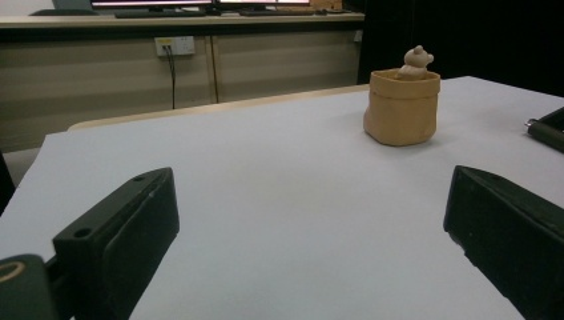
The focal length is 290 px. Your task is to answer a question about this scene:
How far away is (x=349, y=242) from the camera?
21.0cm

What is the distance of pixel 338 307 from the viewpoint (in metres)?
0.166

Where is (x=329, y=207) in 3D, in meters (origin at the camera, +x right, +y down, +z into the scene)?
(0.039, 0.039, 0.244)

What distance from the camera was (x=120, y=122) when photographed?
0.458 metres

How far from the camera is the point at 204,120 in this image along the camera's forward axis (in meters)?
0.412

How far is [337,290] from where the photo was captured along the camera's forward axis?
0.176 metres

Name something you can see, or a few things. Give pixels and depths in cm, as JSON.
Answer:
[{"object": "small tan pouch", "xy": [401, 107], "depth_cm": 31.7}]

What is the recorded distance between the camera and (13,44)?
1.113 meters

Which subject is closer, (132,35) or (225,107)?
(225,107)

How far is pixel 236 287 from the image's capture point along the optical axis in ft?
0.582

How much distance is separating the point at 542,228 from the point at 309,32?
1704mm

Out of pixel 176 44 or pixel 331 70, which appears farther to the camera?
pixel 331 70

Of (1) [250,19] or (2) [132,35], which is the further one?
(1) [250,19]

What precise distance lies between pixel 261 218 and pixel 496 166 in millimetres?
259

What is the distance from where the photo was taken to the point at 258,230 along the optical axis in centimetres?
22.1

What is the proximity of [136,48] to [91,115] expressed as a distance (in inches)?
14.76

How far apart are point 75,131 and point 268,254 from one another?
1.103ft

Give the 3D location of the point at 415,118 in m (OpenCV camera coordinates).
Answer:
(0.150, -0.048, 0.324)
